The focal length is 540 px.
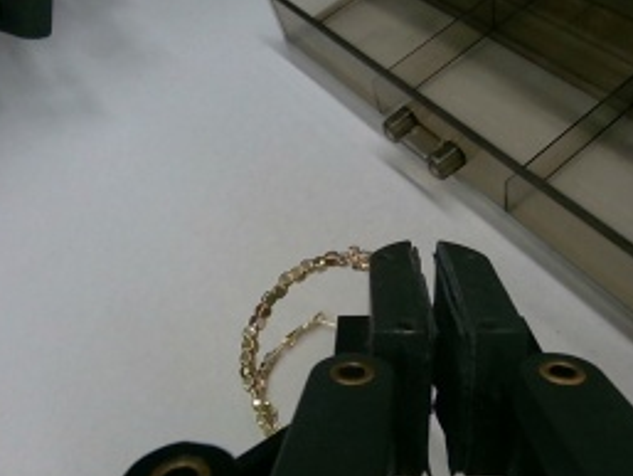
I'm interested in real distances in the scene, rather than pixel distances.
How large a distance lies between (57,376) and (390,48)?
0.621 feet

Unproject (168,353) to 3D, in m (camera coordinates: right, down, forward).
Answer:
(-0.050, 0.040, 0.188)

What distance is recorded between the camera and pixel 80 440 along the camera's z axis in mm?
180

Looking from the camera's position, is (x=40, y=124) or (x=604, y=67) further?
(x=40, y=124)

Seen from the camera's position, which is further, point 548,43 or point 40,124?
point 40,124

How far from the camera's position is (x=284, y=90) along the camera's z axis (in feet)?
0.819

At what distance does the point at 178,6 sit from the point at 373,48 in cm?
13.1

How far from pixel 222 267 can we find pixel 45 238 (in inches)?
3.39

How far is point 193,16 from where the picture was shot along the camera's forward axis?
0.305m

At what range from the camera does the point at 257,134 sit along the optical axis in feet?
0.783

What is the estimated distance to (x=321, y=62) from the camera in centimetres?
24.8

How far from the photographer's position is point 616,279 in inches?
5.76

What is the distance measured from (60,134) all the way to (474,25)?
203 millimetres

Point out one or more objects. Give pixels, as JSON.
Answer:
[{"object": "thin gold chain", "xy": [247, 346]}]

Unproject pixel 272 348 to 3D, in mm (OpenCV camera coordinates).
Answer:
(-14, 37, 178)

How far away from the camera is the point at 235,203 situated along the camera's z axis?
0.719 feet

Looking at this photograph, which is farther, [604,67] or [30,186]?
[30,186]

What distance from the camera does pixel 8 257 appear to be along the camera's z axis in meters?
0.237
